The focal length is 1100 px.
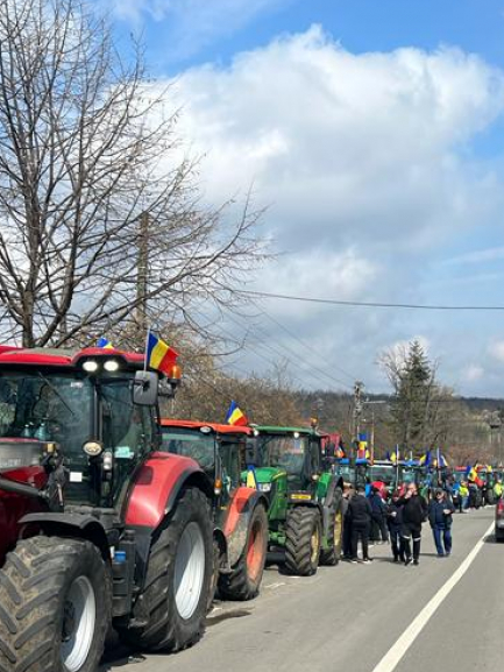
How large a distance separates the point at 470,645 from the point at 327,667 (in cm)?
220

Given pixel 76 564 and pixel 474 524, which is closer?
pixel 76 564

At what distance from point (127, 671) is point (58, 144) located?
8.30 m

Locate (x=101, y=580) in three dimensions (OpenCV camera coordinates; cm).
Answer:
(-117, 190, 841)

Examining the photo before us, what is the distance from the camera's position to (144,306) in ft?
53.8

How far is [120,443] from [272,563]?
35.7ft

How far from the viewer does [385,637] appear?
38.0ft

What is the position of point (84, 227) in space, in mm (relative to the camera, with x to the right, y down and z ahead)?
(-2315, -1472, 15538)

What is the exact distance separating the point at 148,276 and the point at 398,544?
31.5 ft

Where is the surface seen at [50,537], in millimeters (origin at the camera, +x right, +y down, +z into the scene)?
(-1520, 1518, 8198)

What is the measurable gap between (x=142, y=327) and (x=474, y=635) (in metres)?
7.05

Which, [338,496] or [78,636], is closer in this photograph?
[78,636]

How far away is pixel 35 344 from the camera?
15743 mm

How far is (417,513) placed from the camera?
72.6 ft

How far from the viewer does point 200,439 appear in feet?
50.3

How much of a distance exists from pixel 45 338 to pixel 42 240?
1.35 m

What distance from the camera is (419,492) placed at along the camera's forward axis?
23.0 meters

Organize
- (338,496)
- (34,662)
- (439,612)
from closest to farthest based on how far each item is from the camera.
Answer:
(34,662)
(439,612)
(338,496)

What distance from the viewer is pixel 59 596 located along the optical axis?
7.61m

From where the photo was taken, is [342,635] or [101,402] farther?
[342,635]

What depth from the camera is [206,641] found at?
1119 cm

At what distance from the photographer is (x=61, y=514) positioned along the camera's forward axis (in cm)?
849

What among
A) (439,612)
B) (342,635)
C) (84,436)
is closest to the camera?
(84,436)
